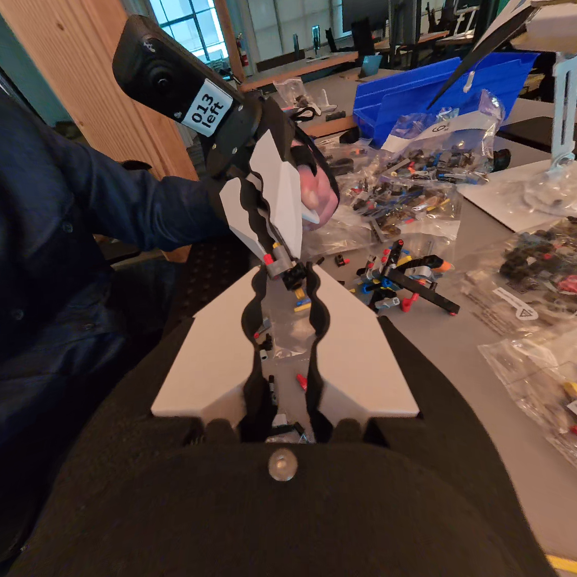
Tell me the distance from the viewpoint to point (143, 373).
7.1 centimeters
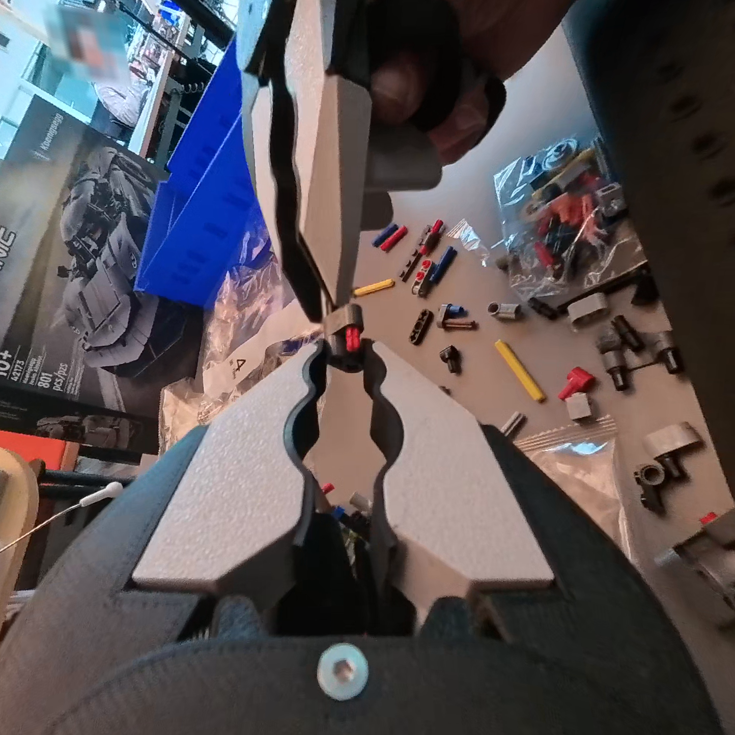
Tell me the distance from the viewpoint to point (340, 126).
12.5 centimeters
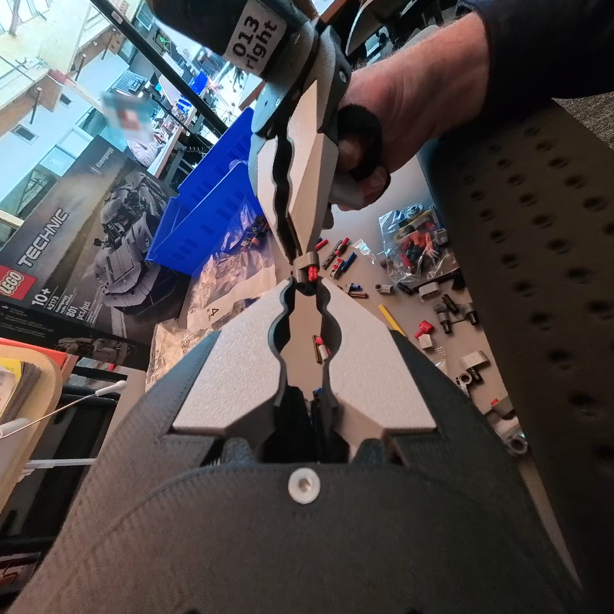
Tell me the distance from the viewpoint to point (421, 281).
22.1 centimeters
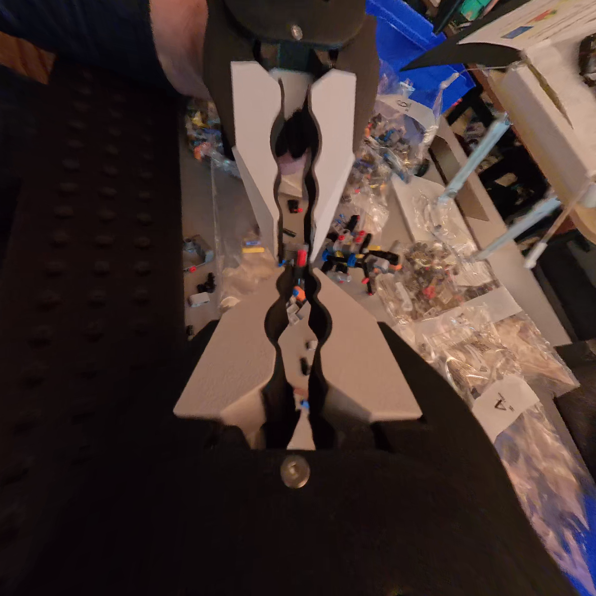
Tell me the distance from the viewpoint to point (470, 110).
219.7 centimeters
